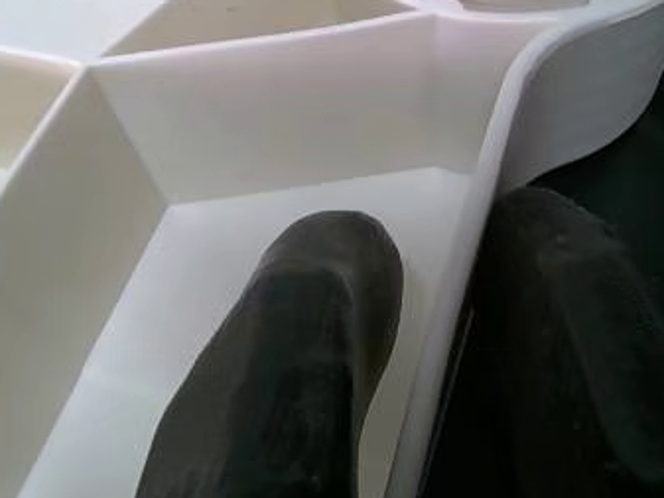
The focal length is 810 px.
pixel column 515, row 231 depth (from camera):
3.4 inches
pixel column 564, row 0 depth (from camera):
4.0 inches
excess range of pixel column 310, row 152 relative to pixel column 519, row 227:
1.8 inches
camera-nearest of pixel column 562, row 304 and pixel column 172, row 195:
pixel column 562, row 304
pixel column 635, row 180 camera distance:
4.8 inches
Euclidean distance pixel column 635, row 180 to pixel column 172, row 195:
3.1 inches
pixel column 310, row 152 ↔ pixel column 564, row 0 distance:
1.9 inches
pixel column 519, row 227–pixel column 562, row 304 distance:
0.7 inches
